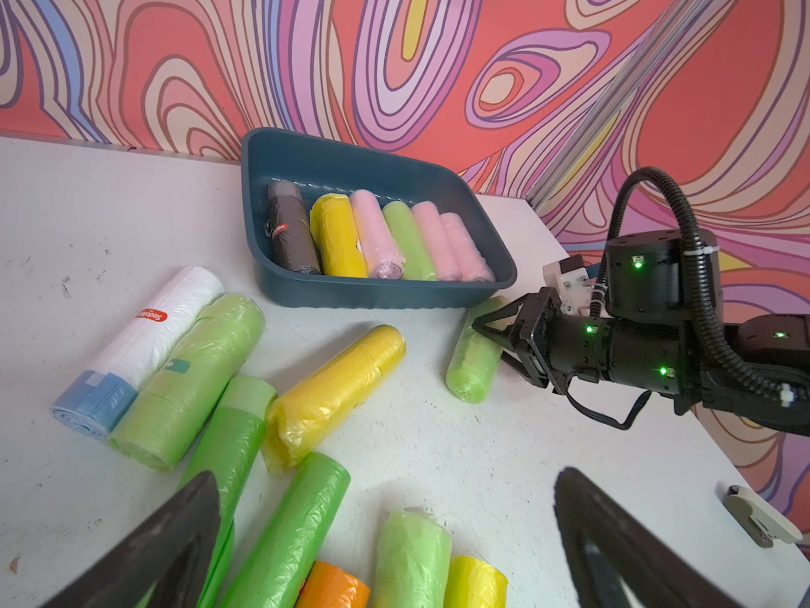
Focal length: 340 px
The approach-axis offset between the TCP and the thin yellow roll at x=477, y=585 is 0.073 meters.
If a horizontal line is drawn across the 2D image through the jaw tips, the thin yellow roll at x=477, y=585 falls below it.
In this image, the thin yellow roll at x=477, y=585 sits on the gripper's right.
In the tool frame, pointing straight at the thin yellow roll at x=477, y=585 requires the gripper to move down.
